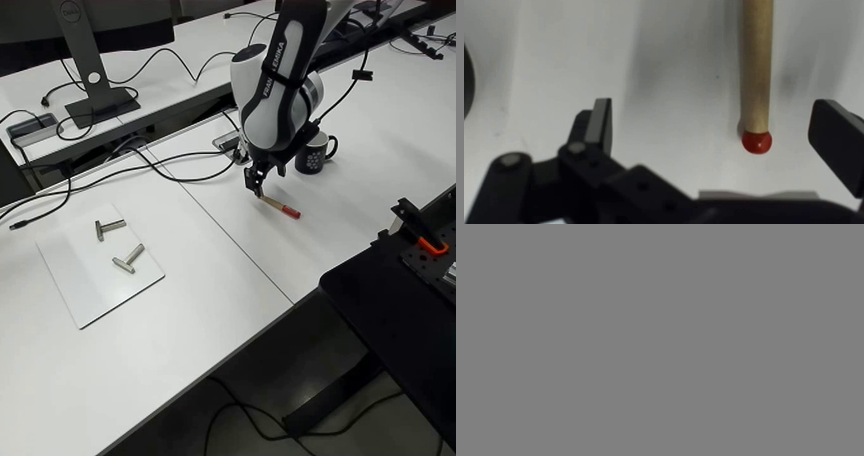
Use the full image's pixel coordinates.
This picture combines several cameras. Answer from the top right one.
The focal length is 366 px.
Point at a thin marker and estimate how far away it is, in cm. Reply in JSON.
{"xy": [757, 21], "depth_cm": 17.1}
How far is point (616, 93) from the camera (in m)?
0.197
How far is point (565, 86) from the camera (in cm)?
20.0
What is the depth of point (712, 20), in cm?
18.3
